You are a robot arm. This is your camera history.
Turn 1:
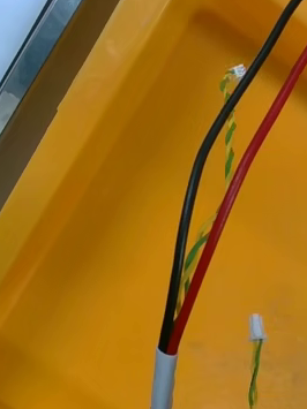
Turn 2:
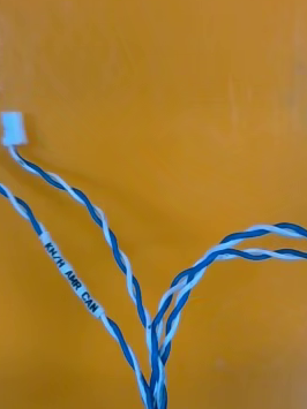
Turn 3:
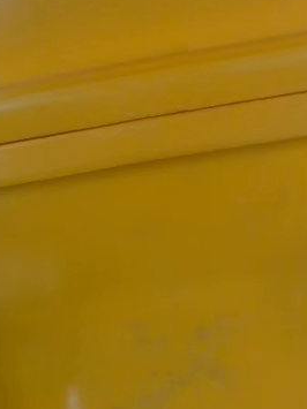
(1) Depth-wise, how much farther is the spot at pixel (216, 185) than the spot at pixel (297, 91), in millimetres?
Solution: 72 mm
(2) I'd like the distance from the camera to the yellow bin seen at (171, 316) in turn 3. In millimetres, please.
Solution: 258 mm
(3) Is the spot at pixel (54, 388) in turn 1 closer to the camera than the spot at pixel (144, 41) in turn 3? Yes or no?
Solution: no
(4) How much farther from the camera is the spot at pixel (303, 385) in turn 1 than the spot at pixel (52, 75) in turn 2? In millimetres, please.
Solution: 154 mm
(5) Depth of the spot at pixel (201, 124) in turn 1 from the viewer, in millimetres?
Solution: 243 mm
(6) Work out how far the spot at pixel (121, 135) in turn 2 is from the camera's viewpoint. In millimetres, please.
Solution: 120 mm
